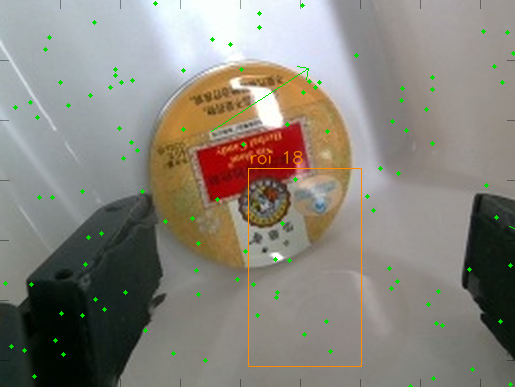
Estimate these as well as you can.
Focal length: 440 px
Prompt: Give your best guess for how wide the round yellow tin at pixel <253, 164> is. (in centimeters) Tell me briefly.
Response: About 6.8 centimeters across.

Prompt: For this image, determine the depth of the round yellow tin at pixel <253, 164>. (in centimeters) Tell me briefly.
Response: Looks like 14.8 centimeters.

